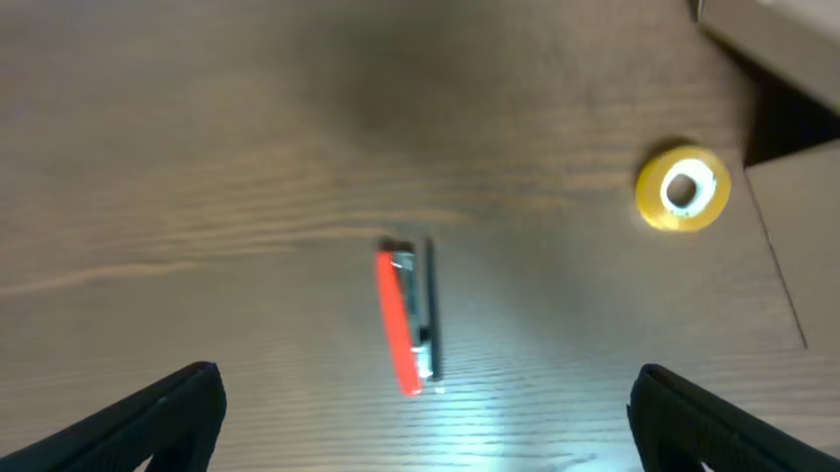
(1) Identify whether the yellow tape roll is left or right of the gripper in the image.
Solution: Right, I think.
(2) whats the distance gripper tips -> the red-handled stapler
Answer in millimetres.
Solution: Around 210 mm, I'd say.
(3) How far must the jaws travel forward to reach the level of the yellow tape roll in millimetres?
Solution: Close to 207 mm.
